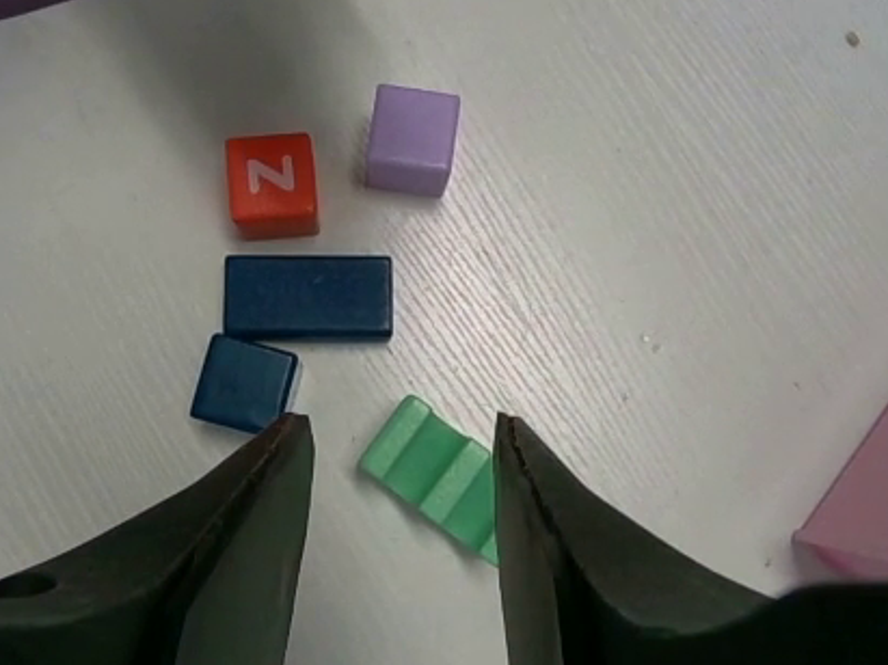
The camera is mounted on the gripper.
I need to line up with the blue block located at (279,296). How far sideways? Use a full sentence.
The off-center distance of the blue block located at (279,296) from the gripper centerline is 5.0 cm left.
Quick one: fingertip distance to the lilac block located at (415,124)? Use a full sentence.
From the end effector fingertips to the lilac block located at (415,124) it is 17.4 cm.
